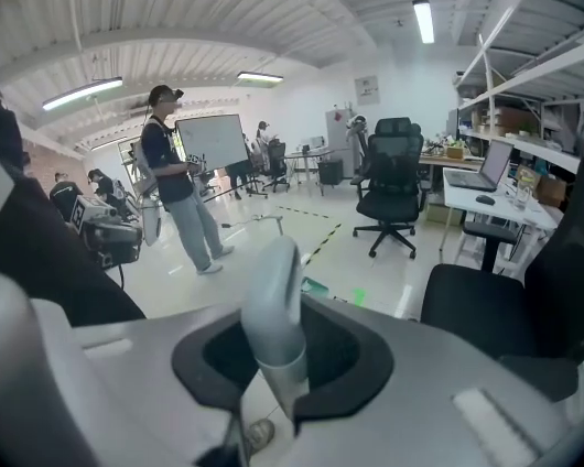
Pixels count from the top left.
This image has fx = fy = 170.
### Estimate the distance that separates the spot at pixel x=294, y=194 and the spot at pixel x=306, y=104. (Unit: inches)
103.9

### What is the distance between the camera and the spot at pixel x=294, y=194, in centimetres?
327.4

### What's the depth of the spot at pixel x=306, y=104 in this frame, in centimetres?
360.9

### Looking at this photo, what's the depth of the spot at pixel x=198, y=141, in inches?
85.7

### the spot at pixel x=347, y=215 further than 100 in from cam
No

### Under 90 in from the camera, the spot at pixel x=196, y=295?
Yes

